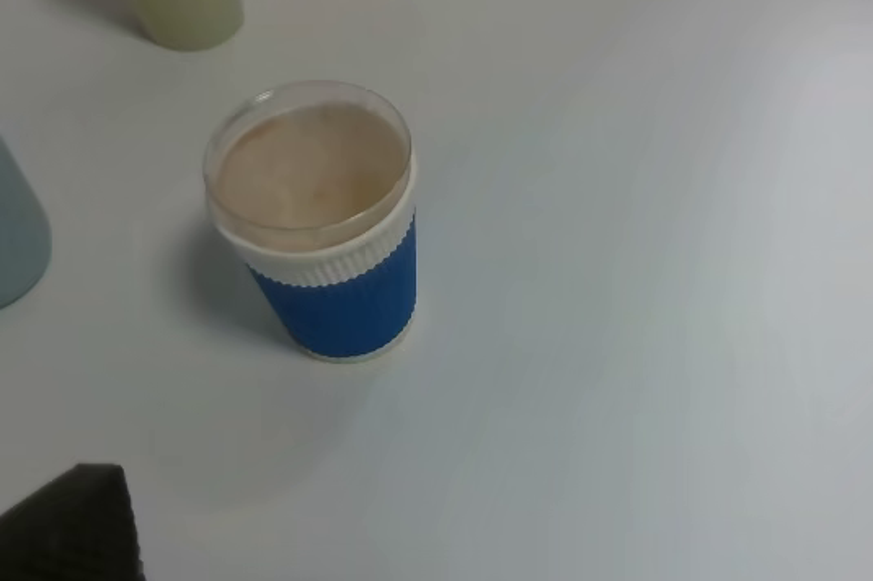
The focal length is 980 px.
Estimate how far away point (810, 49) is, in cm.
51.5
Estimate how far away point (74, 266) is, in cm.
43.3
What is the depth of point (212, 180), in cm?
33.8
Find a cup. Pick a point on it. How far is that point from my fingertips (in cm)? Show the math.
Where the fingertips would meet: at (556, 557), depth ≈ 12.0 cm
Cup: at (338, 283), depth ≈ 34.5 cm
Ahead = object depth - fingertip depth = 34.5 - 12.0 = 22.5 cm
Right of the fingertips ≈ -6.8 cm
Down from the fingertips ≈ -3.8 cm
Total distance = sqrt(ahead^2 + right^2 + down^2) = sqrt(22.5^2 + (-6.8)^2 + (-3.8)^2) = 23.8 cm
